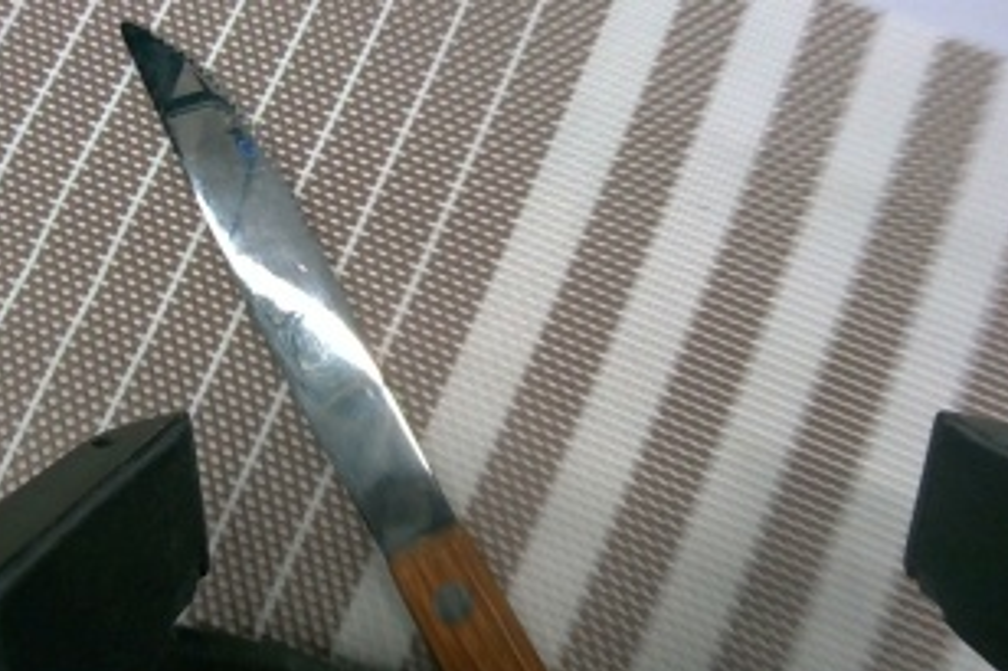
Input: Which half of the photo, right or left, would you crop off to get rid of the blade?
Output: Left.
Input: Pushing the blade from its left side in the image, would it travel toward the middle or the edge of the photo?
Output: The middle.
